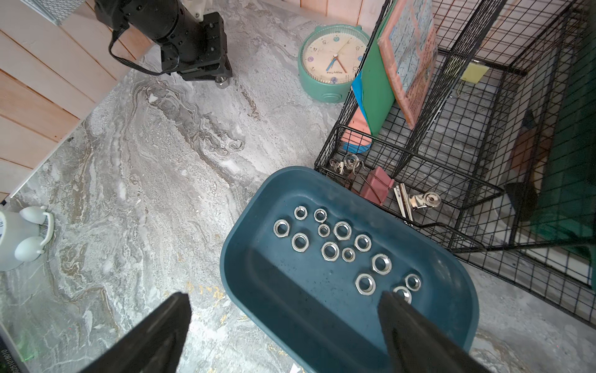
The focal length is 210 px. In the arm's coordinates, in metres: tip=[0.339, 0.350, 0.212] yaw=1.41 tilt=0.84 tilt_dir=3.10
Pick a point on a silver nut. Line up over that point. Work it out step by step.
Silver nut: at (367, 292)
Spot straight below the gripper: (307, 282)
Gap right in the image ≈ 0.073 m
Gap up in the image ≈ -0.008 m
Image right, in the arm's axes = (cos(yaw), sin(yaw)) = (cos(1.41), sin(1.41)) = (0.160, 0.987)
Image up, in the arm's axes = (-sin(yaw), cos(yaw)) = (-0.987, 0.160)
Move = gap right × image right + gap up × image up = 0.073 × (0.160, 0.987) + (-0.008) × (-0.987, 0.160) = (0.020, 0.071) m
Goal = tip + move = (0.339, 0.350) + (0.020, 0.071) = (0.359, 0.421) m
Length of the move = √(0.020² + 0.071²) = 0.074 m
Lined up before the move (within 0.02 m)? 0.074 ≥ 0.02, so no
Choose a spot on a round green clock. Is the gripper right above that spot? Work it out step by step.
Round green clock: at (332, 51)
Spot straight below the gripper: (307, 282)
Gap right in the image ≈ 0.053 m
Gap up in the image ≈ 0.338 m
Image right, in the arm's axes = (cos(yaw), sin(yaw)) = (cos(1.41), sin(1.41)) = (0.160, 0.987)
Image up, in the arm's axes = (-sin(yaw), cos(yaw)) = (-0.987, 0.160)
Move = gap right × image right + gap up × image up = 0.053 × (0.160, 0.987) + 0.338 × (-0.987, 0.160) = (-0.325, 0.106) m
Goal = tip + move = (0.339, 0.350) + (-0.325, 0.106) = (0.014, 0.456) m
Length of the move = √((-0.325)² + 0.106²) = 0.342 m
Lined up (within 0.02 m)? 0.342 ≥ 0.02, so no
